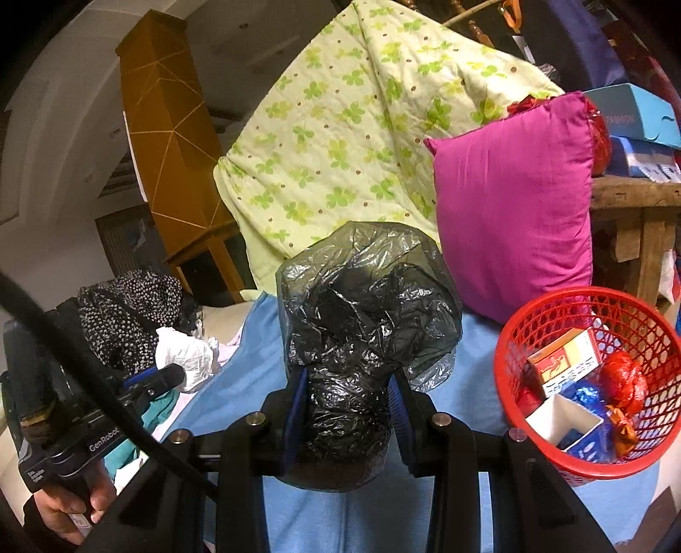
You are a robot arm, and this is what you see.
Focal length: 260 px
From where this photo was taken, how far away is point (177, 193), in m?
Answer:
The depth of point (177, 193) is 1.032 m.
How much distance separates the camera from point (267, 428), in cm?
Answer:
Along the camera's viewing axis, point (267, 428) is 7.5 cm out.
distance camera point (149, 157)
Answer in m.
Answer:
Seen from the camera, point (149, 157) lies at a depth of 0.956 m.
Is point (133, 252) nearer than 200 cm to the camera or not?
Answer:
no
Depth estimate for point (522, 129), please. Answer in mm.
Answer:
Point (522, 129) is at a depth of 230 mm.
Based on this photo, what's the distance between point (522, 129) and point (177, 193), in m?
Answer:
Taking depth into account, point (522, 129) and point (177, 193) are 1.371 m apart.
